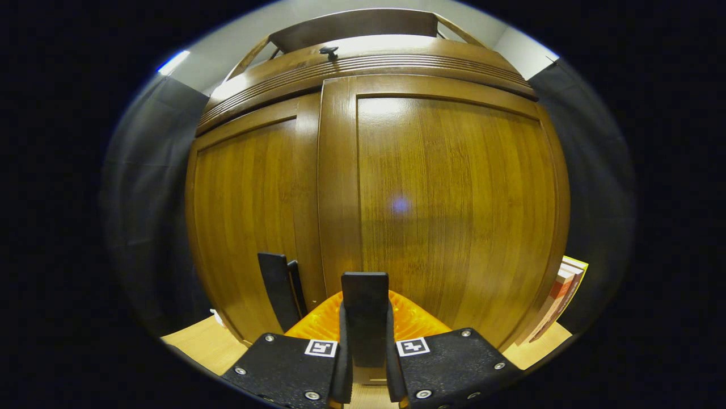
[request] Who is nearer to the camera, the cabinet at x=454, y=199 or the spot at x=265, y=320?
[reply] The cabinet at x=454, y=199.
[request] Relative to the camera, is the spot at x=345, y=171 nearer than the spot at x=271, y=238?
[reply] Yes.
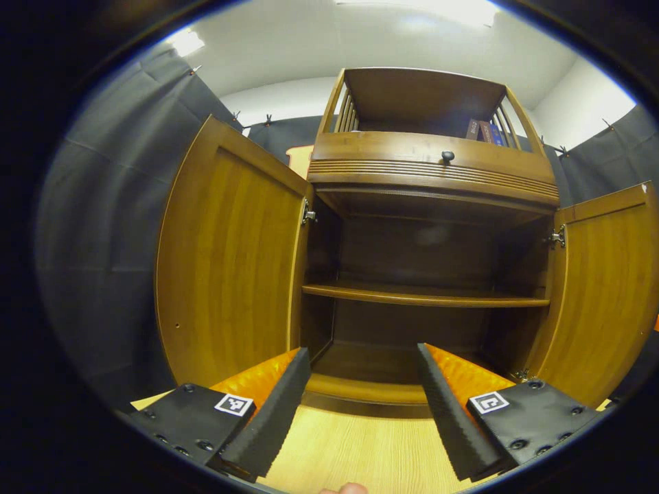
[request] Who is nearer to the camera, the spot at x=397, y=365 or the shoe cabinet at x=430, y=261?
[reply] The spot at x=397, y=365.
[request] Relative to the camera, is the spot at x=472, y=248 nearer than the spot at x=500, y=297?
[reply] No.
